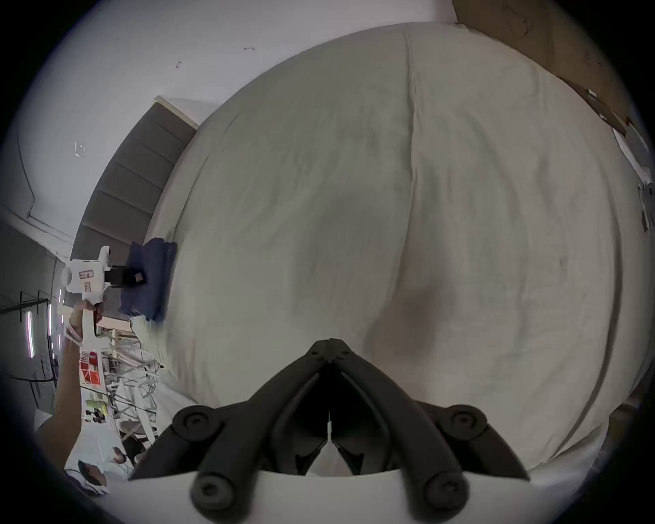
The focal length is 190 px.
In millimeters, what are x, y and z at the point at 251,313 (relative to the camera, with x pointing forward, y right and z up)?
(179, -75, -50)

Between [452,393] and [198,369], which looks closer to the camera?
[452,393]

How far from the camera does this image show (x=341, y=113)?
0.679ft

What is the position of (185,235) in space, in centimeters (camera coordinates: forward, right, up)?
(31.1, -27.7, 5.3)

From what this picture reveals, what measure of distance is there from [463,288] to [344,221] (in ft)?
0.341

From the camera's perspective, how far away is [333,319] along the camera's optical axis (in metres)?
0.140

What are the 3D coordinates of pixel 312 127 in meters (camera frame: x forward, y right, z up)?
(0.222, -0.020, 0.183)

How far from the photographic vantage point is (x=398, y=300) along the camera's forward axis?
12.3 cm

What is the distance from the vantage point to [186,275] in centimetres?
26.8

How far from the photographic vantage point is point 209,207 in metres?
0.287

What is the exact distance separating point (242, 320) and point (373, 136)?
235 millimetres

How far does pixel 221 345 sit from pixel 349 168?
0.774 ft

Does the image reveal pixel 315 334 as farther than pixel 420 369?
Yes

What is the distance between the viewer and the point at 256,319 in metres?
0.174

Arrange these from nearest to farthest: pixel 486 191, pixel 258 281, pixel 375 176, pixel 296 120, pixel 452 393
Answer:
pixel 452 393
pixel 486 191
pixel 375 176
pixel 258 281
pixel 296 120

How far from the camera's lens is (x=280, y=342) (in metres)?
0.155

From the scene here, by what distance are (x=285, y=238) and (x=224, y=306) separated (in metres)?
0.109

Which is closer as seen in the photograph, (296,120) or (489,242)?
(489,242)

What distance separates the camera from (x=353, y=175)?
0.168 meters

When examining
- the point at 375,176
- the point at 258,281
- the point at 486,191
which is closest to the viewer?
the point at 486,191

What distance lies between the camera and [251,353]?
16.7 centimetres

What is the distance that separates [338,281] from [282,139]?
0.232 metres

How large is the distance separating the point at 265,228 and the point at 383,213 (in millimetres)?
123
